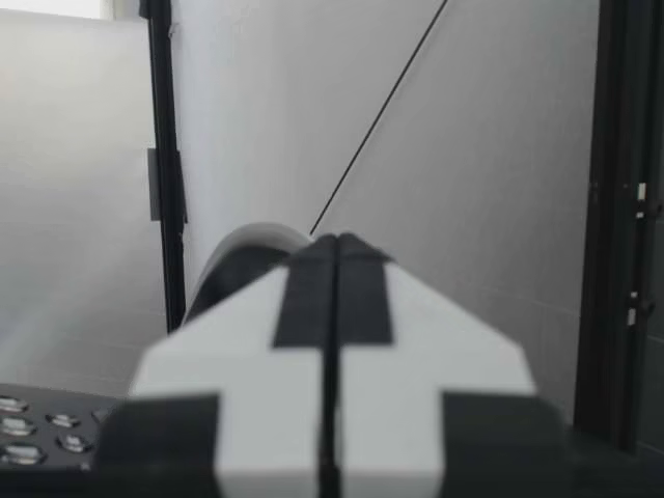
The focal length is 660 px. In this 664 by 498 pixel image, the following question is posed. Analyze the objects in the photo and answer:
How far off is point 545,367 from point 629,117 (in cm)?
13.9

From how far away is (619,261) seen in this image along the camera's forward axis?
0.914 feet

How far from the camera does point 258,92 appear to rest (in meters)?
0.615

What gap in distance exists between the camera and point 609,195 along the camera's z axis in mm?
280

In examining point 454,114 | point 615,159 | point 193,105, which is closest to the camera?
point 615,159

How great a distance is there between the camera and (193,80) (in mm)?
750

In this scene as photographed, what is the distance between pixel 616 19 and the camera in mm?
271

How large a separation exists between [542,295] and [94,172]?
0.655 meters

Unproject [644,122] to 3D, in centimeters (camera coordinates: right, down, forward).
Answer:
(12.9, -5.5, 26.9)

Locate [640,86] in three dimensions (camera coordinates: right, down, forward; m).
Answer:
(0.126, -0.069, 0.266)

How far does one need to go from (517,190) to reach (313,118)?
0.735ft

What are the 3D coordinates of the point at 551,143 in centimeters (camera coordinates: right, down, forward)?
(11.3, -5.9, 33.7)

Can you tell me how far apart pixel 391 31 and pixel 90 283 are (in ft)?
1.874

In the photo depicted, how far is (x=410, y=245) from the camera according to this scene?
1.452 feet

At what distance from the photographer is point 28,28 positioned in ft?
2.700

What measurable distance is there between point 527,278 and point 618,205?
8.7cm

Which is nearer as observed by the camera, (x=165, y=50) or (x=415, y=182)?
(x=415, y=182)

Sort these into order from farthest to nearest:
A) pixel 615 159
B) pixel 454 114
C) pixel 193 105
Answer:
pixel 193 105 > pixel 454 114 > pixel 615 159

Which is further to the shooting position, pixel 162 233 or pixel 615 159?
pixel 162 233

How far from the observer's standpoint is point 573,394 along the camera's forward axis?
31.7cm

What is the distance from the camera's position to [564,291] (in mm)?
334

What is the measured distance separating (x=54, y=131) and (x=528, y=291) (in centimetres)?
68.3
